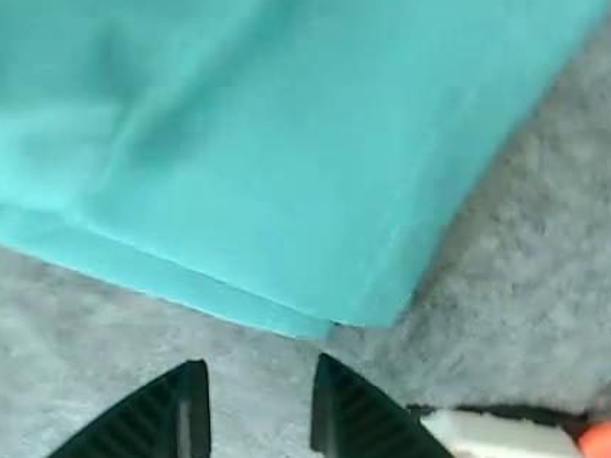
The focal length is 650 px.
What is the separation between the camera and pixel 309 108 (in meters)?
0.17

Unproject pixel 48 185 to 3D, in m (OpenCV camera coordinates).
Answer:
(-0.064, -0.011, 0.159)

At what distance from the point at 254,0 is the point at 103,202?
6.2 centimetres

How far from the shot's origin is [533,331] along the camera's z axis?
0.21 m

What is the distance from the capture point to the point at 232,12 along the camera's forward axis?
0.496 feet

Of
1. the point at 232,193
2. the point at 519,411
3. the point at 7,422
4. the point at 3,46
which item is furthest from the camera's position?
the point at 519,411

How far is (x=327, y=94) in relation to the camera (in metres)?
0.16

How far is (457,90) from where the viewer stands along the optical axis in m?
0.17

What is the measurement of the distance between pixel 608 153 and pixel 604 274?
4.0 cm

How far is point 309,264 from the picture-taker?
18.5 centimetres

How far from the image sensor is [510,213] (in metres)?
0.19

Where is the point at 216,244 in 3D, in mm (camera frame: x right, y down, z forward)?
(-24, 4, 177)

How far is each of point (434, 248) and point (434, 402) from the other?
5.9cm

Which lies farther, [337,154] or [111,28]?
[337,154]

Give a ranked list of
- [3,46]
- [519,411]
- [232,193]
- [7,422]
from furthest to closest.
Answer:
1. [519,411]
2. [7,422]
3. [232,193]
4. [3,46]

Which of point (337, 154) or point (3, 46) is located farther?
point (337, 154)

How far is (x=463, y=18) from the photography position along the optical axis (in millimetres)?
162

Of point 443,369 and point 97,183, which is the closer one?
point 97,183

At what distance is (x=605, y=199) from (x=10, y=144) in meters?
0.16

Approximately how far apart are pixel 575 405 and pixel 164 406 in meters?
0.17

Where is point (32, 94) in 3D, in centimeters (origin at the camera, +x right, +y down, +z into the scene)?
(-6.3, -3.1, 14.9)

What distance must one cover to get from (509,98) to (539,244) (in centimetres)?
4.7

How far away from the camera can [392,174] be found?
17.7 centimetres
